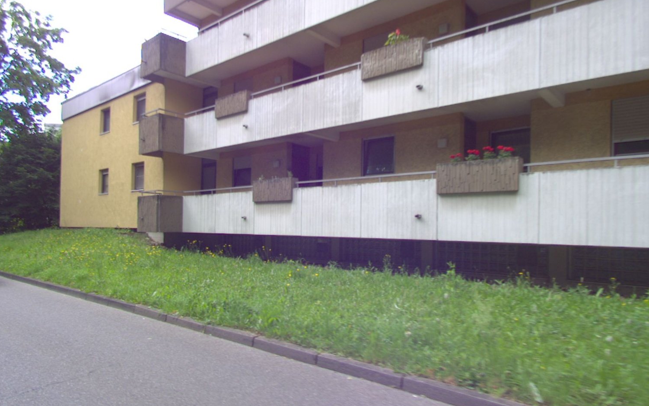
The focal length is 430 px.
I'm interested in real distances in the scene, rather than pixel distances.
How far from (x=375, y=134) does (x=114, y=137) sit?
12.7 meters

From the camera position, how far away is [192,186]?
16.9 metres

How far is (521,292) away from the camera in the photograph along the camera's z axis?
275 inches

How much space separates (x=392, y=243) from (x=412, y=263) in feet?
2.60

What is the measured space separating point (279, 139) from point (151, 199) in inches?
195

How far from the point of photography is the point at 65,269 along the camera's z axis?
10320mm

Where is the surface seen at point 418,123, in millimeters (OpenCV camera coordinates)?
(2361, -1941, 11056)

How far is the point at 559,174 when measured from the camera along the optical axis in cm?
760

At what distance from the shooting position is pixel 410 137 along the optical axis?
11144 mm

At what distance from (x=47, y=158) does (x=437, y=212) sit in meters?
24.7

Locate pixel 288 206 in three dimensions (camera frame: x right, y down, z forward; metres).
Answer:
(-0.98, 0.10, 11.74)

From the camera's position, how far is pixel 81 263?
1115 centimetres

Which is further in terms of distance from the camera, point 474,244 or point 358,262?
point 358,262

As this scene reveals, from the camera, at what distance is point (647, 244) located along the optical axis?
22.3ft

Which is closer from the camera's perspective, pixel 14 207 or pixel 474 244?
pixel 474 244

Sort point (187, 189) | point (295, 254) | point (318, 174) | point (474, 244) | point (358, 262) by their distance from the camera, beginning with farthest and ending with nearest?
point (187, 189)
point (318, 174)
point (295, 254)
point (358, 262)
point (474, 244)

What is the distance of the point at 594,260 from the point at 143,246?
1307 cm

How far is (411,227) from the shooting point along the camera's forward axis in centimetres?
936

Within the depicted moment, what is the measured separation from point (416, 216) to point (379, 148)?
5382 millimetres

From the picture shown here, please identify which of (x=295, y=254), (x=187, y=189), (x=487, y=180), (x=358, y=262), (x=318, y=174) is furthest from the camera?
(x=187, y=189)

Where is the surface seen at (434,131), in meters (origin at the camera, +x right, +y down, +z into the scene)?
(2.68, -1.70, 10.77)

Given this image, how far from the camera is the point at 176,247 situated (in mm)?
16353
